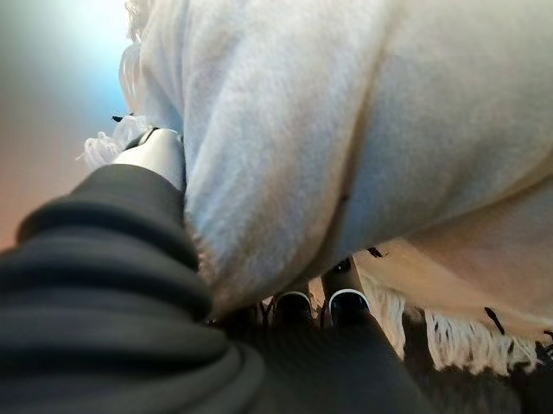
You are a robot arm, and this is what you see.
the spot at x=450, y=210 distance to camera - 72 mm
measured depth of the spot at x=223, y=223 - 65 mm
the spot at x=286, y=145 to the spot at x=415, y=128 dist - 29 mm
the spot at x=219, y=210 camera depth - 65 mm
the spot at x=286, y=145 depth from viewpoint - 63 mm
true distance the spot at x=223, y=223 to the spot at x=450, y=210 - 59 mm
